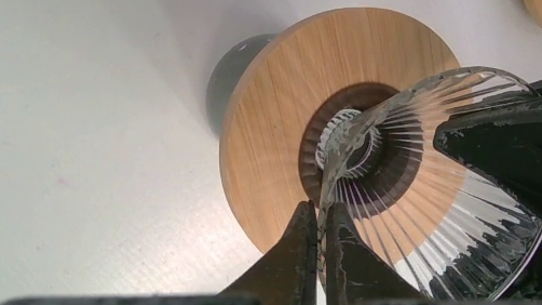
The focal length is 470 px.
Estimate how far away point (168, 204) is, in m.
0.314
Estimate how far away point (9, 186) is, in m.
0.269
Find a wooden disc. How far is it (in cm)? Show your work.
Pixel: (350, 47)
Edges: (224, 189), (405, 15)
Span in pixels = √((405 - 224)² + (189 - 15)²) = 251 px
Actual span ≈ 9.9 cm
Depth = focal length × actual span / span in pixels = 470 × 9.9 / 251 = 18.5 cm
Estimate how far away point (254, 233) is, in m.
0.186
